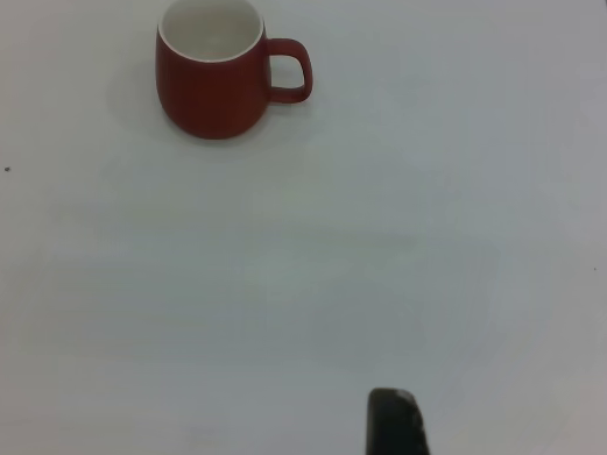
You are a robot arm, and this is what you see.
- the spot at [191, 77] depth (from camera): 51.1 cm
- estimated depth of the spot at [54, 418]: 44.1 cm
- the spot at [272, 404] camera range: 45.3 cm
- lens-to-spot at [557, 334] distance: 49.1 cm
